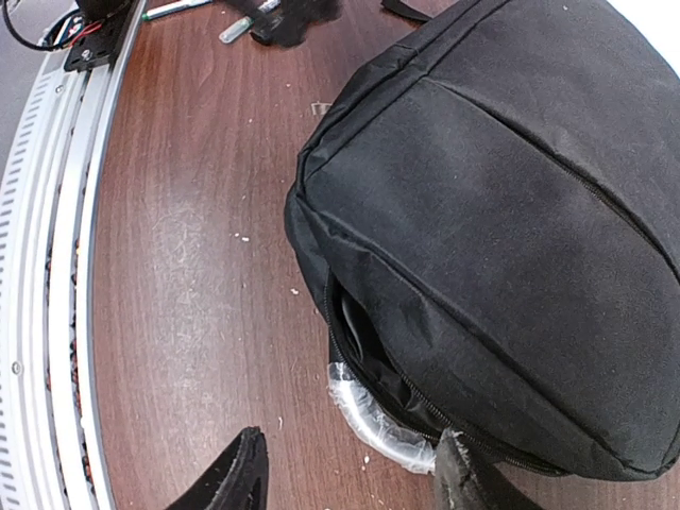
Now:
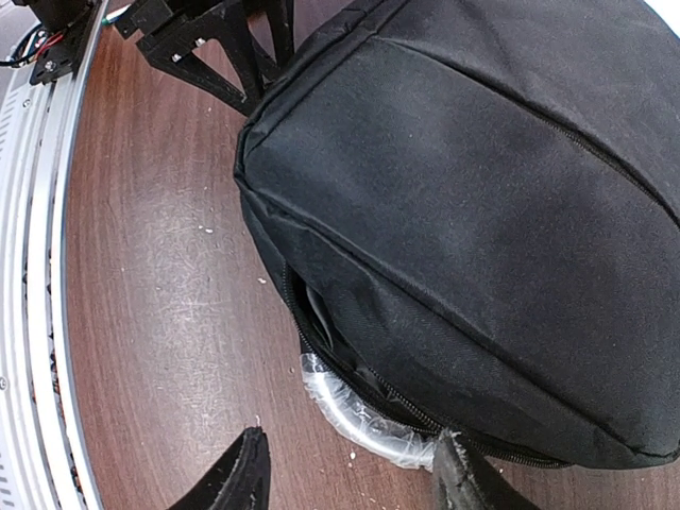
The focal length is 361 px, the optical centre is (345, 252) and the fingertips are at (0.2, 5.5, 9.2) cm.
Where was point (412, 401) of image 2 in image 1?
[440, 409]
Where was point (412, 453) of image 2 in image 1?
[423, 459]
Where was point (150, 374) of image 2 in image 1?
[176, 372]
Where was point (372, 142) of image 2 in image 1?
[422, 180]
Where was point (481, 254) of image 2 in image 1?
[509, 287]
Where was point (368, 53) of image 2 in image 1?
[420, 94]
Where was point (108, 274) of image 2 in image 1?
[140, 271]
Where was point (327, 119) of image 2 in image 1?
[383, 153]
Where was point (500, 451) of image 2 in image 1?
[511, 457]
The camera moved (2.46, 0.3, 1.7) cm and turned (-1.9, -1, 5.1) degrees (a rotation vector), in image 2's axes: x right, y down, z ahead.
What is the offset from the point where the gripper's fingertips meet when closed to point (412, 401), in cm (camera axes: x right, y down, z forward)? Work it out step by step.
Same point in image 1: (440, 409)
Lens distortion: too large to triangulate
Depth: about 13.3 cm
Right of the camera: about 2.7 cm
Down from the camera: about 5.9 cm
Offset = (right, down, depth) - fingertips = (2.7, 5.9, 13.3) - (0.2, 5.5, 9.2) = (2.5, 0.4, 4.1) cm
Between the fingers? no
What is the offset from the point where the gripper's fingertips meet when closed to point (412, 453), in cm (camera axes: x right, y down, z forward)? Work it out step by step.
Same point in image 1: (423, 459)
Lens distortion: too large to triangulate
Depth: about 18.0 cm
Right of the camera: about 3.8 cm
Down from the camera: about 11.3 cm
Offset = (right, down, depth) - fingertips = (3.8, 11.3, 18.0) - (0.2, 5.5, 9.2) = (3.6, 5.8, 8.8) cm
Between the fingers? no
